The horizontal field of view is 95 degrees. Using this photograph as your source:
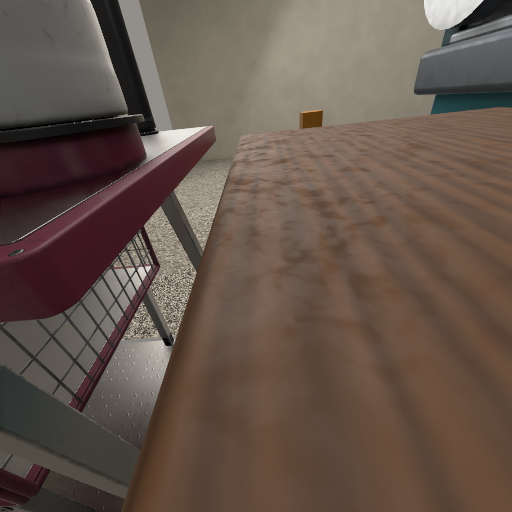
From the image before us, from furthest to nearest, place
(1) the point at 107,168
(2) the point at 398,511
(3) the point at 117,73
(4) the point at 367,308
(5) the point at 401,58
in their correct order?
(5) the point at 401,58
(3) the point at 117,73
(1) the point at 107,168
(4) the point at 367,308
(2) the point at 398,511

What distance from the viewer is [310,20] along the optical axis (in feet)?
11.613

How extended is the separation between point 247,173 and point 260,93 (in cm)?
455.0

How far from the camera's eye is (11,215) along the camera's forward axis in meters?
0.121

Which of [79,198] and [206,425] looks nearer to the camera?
[206,425]

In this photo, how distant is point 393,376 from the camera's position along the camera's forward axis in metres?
0.093

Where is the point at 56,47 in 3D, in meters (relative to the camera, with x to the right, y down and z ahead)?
(-0.124, -0.130, 0.144)

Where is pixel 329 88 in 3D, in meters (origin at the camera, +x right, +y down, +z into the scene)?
(1.274, -2.904, 4.015)

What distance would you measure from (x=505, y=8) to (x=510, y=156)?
156.6 centimetres

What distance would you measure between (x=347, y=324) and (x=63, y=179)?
20.5 cm

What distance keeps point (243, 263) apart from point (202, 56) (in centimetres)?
490.4

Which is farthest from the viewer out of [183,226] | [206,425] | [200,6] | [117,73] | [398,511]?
[200,6]

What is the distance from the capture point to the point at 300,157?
17.14 inches

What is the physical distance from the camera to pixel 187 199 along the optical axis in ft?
9.023

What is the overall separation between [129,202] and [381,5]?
210.41 inches

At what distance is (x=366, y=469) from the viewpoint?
71mm

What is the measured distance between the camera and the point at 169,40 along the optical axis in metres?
3.638

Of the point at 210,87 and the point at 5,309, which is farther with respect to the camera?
the point at 210,87

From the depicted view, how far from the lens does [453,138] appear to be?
44.5 cm

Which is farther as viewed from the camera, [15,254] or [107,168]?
[107,168]

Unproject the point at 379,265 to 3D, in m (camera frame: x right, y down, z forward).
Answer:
(0.081, 0.006, 0.152)

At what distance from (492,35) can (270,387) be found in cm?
176.0

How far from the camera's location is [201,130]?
0.440m
